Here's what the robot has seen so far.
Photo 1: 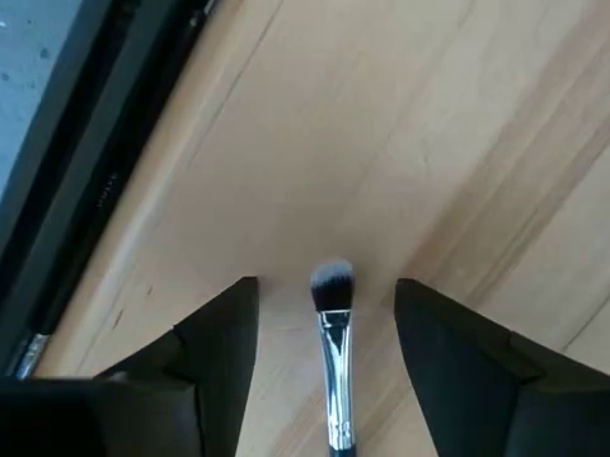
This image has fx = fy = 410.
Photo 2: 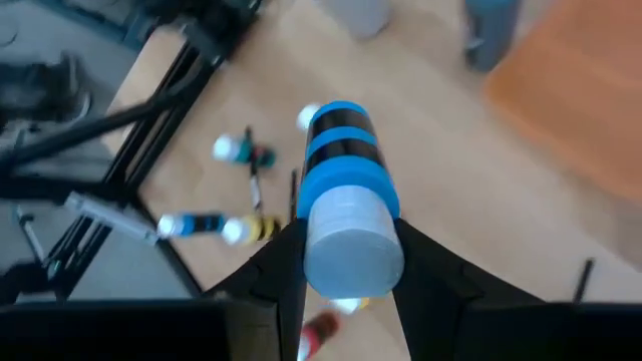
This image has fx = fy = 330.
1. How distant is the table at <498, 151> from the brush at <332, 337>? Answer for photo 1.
~63 mm.
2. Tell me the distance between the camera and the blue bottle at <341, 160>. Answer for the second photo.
~103 mm.
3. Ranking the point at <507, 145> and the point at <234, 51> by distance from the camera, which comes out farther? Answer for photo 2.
The point at <234, 51>.
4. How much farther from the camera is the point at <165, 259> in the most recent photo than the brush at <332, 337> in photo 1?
457 mm.
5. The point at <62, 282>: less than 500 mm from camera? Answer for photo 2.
No.
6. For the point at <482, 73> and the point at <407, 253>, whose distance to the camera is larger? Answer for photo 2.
The point at <482, 73>.
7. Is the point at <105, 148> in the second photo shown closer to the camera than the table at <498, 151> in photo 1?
No.
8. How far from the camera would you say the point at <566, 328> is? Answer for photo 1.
~111 mm.
